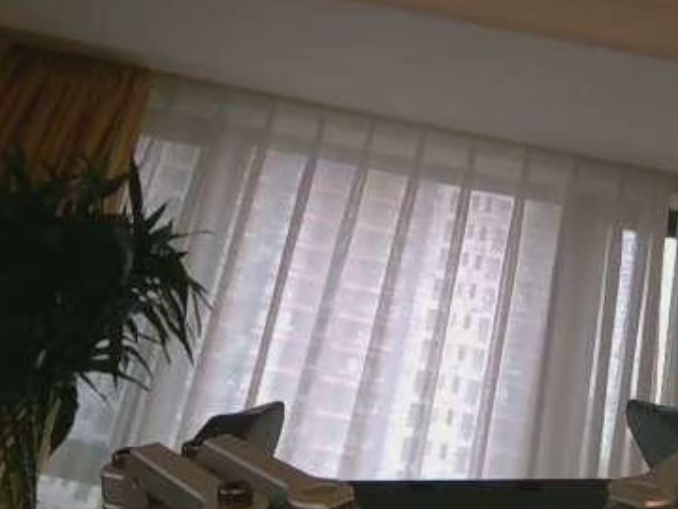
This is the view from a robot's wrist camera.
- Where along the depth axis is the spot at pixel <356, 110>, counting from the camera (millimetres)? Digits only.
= 2611
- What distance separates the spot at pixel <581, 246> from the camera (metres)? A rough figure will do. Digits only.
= 2.57
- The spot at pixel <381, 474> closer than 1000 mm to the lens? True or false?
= False.
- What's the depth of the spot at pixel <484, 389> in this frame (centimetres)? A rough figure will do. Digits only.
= 244
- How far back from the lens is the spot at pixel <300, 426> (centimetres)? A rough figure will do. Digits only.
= 243
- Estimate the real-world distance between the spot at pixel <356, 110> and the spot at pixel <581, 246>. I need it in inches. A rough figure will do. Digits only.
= 36
